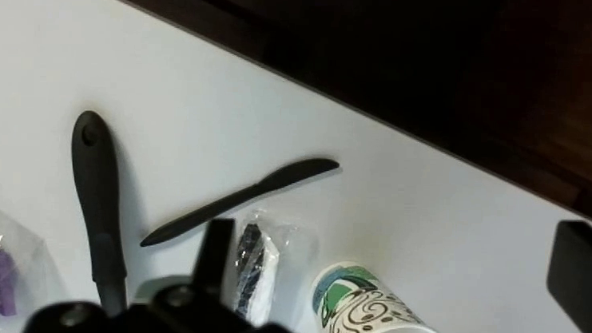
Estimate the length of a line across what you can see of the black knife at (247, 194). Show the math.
Actual span ~ 15.5 cm
Opposite edges: (144, 237), (332, 159)
Span in pixels = sqrt((332 - 144)**2 + (237 - 159)**2) = 204 px
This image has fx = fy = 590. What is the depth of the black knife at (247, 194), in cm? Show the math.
Distance from the camera = focal length * actual span / span in pixels = 590 * 15.5 / 204 = 44.8 cm
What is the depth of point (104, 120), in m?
0.405
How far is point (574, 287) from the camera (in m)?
0.148
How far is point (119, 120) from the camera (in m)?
0.410
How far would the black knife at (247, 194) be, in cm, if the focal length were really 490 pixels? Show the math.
Distance from the camera = focal length * actual span / span in pixels = 490 * 15.5 / 204 = 37.2 cm
